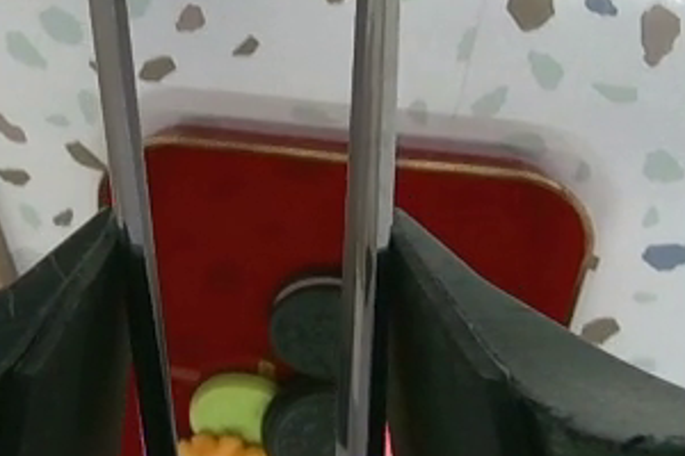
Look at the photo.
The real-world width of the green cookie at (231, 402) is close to 3.0 cm.
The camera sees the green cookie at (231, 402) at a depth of 36.9 cm.
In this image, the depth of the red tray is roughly 32.6 cm.
